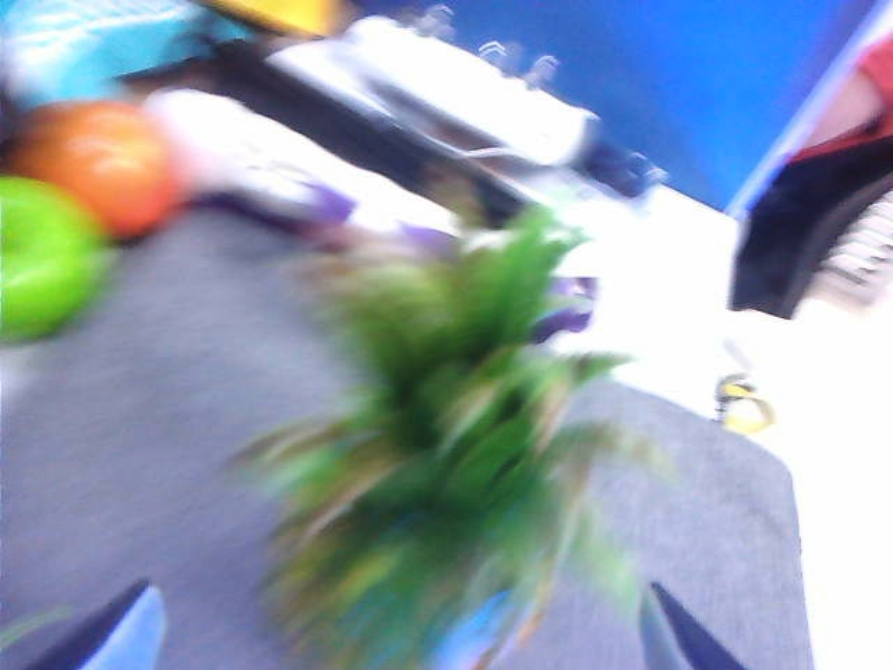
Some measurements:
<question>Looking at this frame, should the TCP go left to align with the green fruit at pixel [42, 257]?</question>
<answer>Yes.</answer>
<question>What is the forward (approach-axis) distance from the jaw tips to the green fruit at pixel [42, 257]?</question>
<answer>0.214 m.</answer>
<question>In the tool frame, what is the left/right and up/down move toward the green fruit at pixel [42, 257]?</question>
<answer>0.189 m left, 0.033 m down.</answer>
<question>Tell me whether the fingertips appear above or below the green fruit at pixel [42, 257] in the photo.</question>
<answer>Below.</answer>
